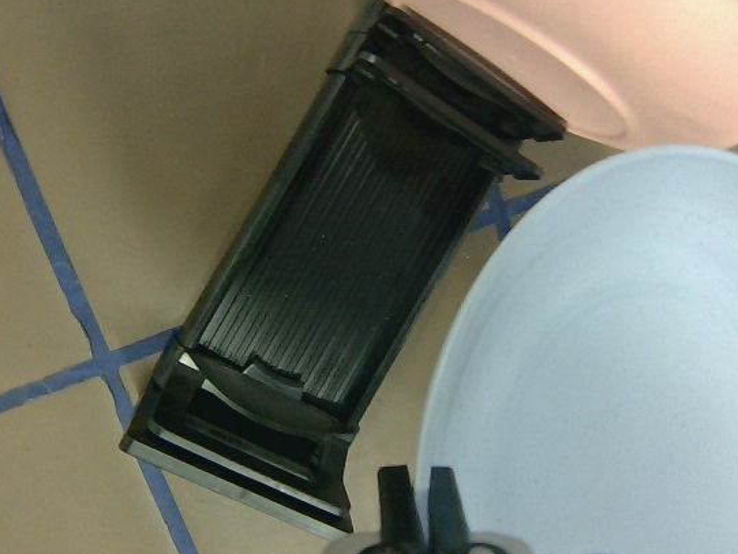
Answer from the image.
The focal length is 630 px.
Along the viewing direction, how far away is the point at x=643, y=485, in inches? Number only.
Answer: 7.8
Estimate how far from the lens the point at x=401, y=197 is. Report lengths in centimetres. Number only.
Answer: 34.7
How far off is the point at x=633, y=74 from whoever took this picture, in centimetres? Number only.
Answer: 21.1
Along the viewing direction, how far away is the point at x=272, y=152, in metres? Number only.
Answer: 0.349
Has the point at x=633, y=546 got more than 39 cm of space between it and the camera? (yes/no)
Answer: No
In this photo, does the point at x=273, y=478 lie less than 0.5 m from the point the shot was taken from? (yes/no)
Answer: Yes
